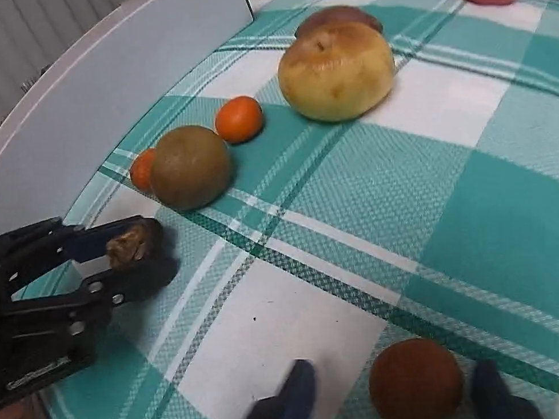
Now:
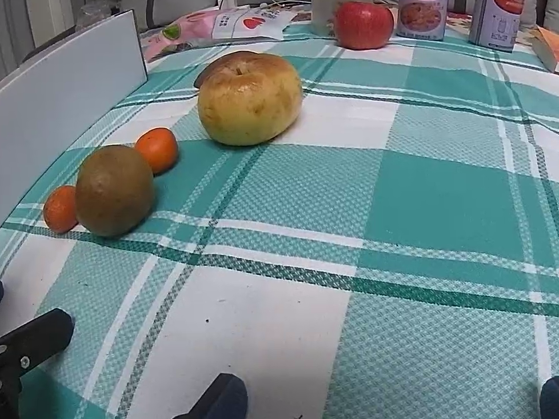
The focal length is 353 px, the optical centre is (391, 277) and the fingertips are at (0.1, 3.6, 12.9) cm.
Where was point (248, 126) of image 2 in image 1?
[327, 106]
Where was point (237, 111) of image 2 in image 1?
[314, 92]
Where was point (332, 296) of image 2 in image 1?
[368, 322]
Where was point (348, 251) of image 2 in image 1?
[399, 275]
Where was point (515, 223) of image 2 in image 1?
out of view
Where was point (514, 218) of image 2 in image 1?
out of view
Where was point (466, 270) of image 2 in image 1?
[511, 325]
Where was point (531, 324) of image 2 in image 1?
[554, 406]
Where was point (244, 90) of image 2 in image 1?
[320, 71]
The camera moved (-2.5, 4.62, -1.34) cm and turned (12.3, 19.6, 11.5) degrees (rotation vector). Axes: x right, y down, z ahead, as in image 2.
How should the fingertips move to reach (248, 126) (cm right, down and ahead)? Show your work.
In image 1: (327, 106)
Lens distortion: too large to triangulate
Estimated depth ~ 18.0 cm
Right of the camera ~ -8.4 cm
Down from the camera ~ -8.8 cm
Offset = (right, down, depth) - fingertips = (-8.4, -8.8, 18.0) - (0.1, 3.6, 12.9) = (-8.5, -12.4, 5.1) cm
Between the fingers? no
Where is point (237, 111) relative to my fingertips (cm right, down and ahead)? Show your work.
In image 1: (314, 92)
Lens distortion: too large to triangulate
Estimated depth ~ 17.0 cm
Right of the camera ~ -8.7 cm
Down from the camera ~ -9.4 cm
Offset = (right, down, depth) - fingertips = (-8.7, -9.4, 17.0) - (0.1, 3.6, 12.9) = (-8.8, -13.0, 4.1) cm
Between the fingers? no
